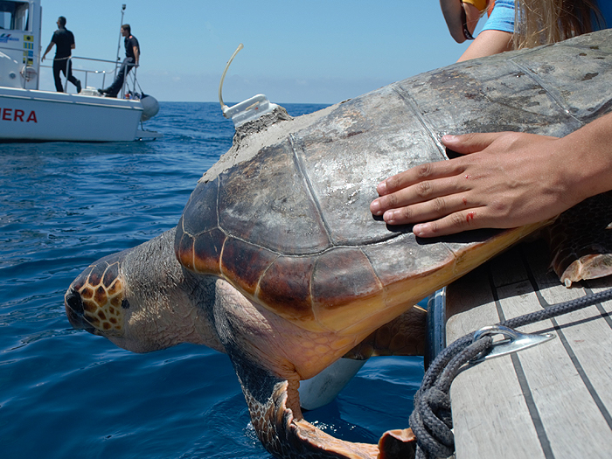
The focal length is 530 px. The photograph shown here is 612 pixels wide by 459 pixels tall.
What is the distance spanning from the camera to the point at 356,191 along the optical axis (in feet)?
6.14

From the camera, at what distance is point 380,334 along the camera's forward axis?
2510mm

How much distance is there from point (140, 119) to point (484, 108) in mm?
14231

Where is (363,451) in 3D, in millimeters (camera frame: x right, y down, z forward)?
(195, 758, 1817)

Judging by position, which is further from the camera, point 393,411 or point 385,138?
point 393,411

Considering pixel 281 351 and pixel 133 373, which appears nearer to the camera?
pixel 281 351

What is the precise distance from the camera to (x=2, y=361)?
339cm

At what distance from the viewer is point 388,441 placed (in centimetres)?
154

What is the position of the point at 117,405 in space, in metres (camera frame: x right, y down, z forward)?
(-1.07, 1.00, 2.99)

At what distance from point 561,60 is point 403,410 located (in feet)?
6.23

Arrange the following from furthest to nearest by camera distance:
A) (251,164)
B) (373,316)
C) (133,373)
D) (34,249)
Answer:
(34,249) > (133,373) > (251,164) > (373,316)

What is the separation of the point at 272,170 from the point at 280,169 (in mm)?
38

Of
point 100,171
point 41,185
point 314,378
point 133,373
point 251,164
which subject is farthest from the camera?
point 100,171

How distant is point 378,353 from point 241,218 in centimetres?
98

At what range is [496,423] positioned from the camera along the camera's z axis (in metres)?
1.10

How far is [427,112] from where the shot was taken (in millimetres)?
1975

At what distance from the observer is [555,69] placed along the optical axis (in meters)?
2.05

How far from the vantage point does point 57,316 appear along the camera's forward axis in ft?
13.4

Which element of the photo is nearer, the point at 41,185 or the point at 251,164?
the point at 251,164

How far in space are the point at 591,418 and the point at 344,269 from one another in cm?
89

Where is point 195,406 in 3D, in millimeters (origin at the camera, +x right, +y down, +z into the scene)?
(-626, 999, 2987)

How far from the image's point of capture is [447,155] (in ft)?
6.09

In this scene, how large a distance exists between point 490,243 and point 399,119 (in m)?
0.60
